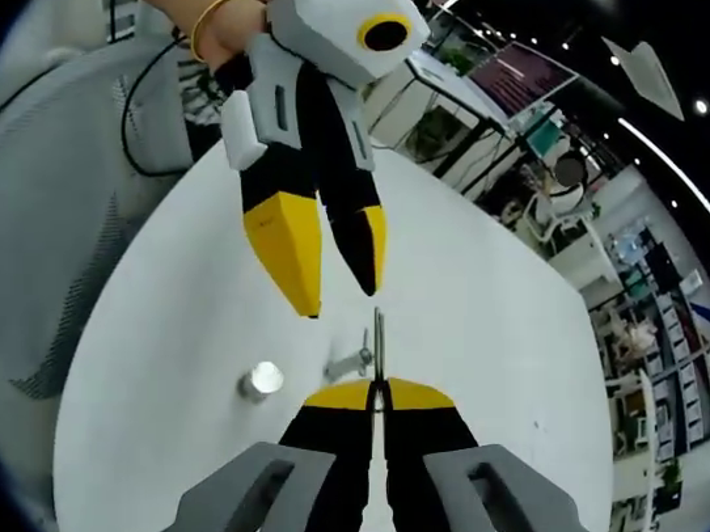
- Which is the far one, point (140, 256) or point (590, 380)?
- It would be point (590, 380).
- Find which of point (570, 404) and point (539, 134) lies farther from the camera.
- The farther one is point (539, 134).
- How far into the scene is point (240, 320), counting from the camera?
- About 8.7 in.
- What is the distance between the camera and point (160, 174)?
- Point (160, 174) sits about 9.5 in away.
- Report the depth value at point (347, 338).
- Looks like 10.4 in.
